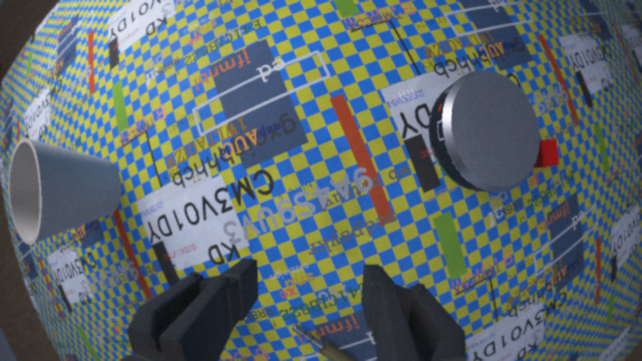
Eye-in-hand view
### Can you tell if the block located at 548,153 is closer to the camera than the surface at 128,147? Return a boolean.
True

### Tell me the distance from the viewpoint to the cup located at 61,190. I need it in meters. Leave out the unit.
0.120

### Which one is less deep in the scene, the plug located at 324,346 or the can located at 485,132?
can

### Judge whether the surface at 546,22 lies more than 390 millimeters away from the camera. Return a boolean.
False

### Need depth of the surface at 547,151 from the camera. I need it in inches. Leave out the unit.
6.0

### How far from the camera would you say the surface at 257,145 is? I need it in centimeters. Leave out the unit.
18.7

